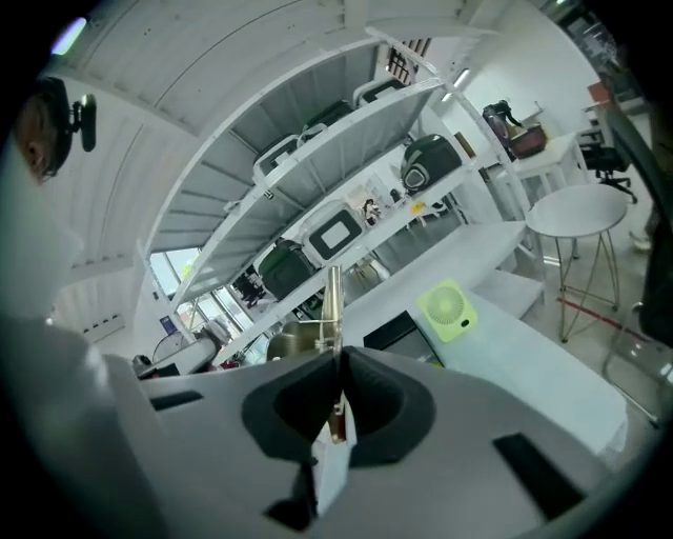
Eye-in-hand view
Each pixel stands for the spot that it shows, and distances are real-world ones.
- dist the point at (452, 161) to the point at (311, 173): 77 cm
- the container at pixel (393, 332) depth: 51 cm
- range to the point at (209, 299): 407 cm
